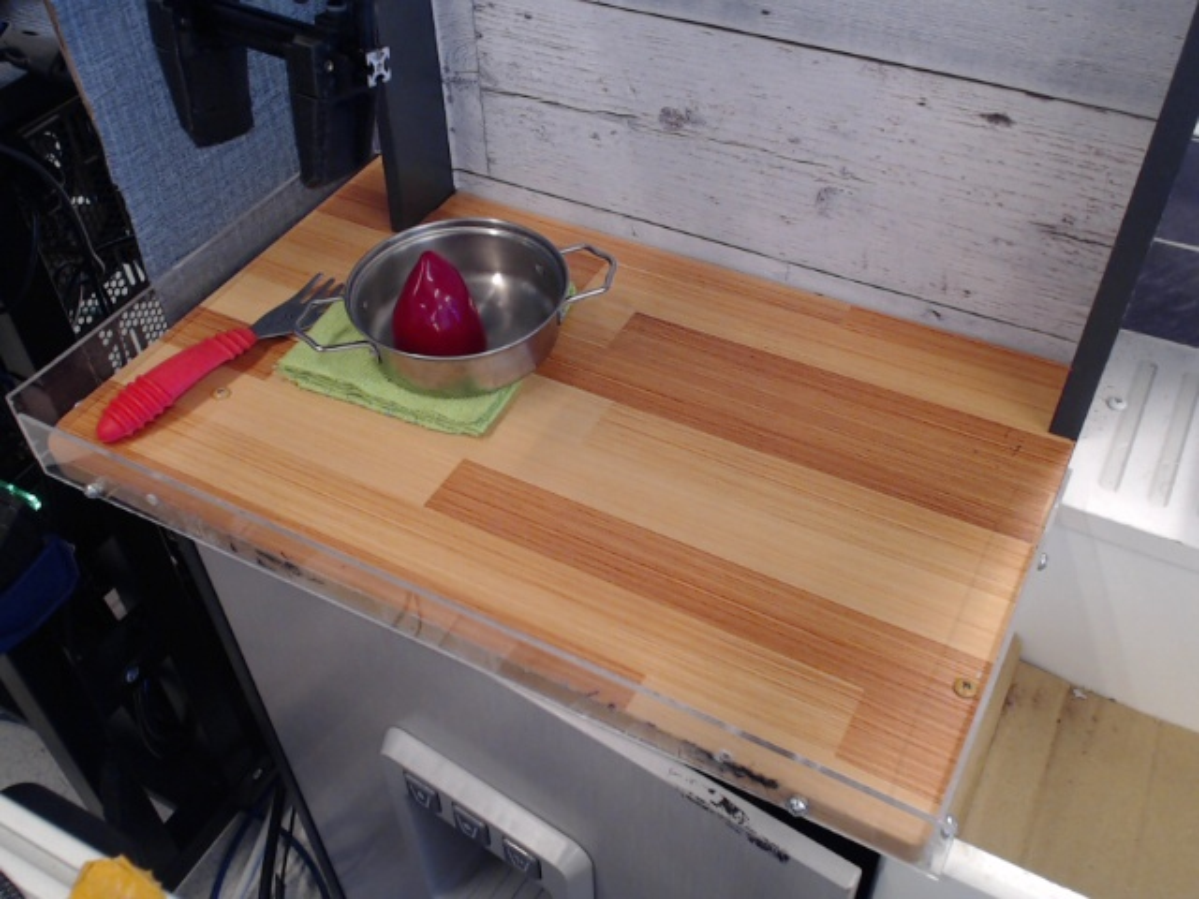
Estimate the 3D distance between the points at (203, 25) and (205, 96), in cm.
2.5
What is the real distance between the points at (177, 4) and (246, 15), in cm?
2.6
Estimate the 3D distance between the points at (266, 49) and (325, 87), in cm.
3.4
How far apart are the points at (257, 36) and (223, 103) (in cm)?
4.4
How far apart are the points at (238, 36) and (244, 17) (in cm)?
0.7
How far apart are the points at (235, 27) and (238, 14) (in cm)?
0.4
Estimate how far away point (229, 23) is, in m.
0.38
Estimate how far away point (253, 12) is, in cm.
37.8
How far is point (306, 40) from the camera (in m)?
0.35
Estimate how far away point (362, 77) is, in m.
0.35
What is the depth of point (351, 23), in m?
0.35
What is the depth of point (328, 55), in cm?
35.2
